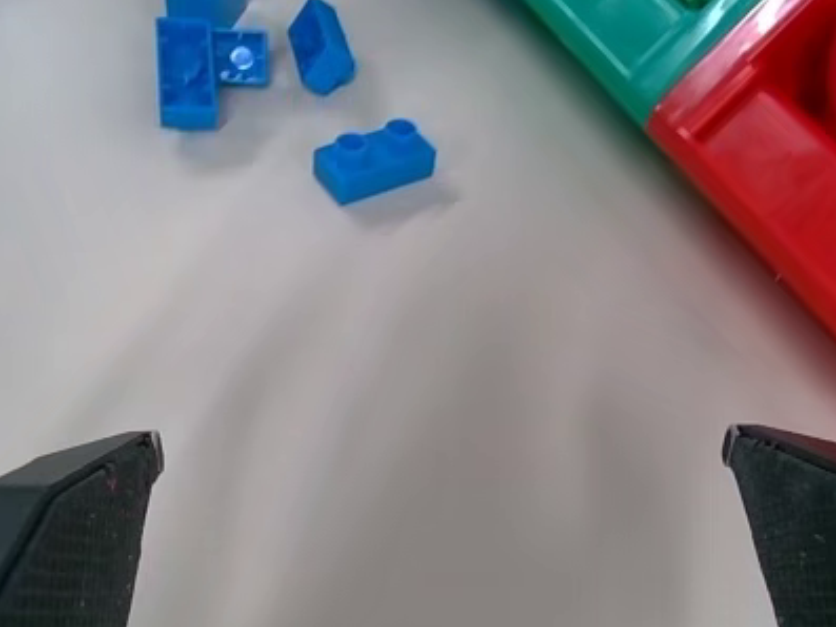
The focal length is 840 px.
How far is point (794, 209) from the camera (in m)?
0.197
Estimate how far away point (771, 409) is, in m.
0.198
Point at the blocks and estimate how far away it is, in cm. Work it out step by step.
Position in the image: (377, 160)
Opposite edges: (318, 179), (427, 142)
Apparent size = sqrt((427 - 318)^2 + (179 - 142)^2) = 115 px
Actual size ≈ 3.3 cm
Depth = focal length * actual size / apparent size = 840 * 3.3 / 115 = 24.1 cm
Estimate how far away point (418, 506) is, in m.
0.172
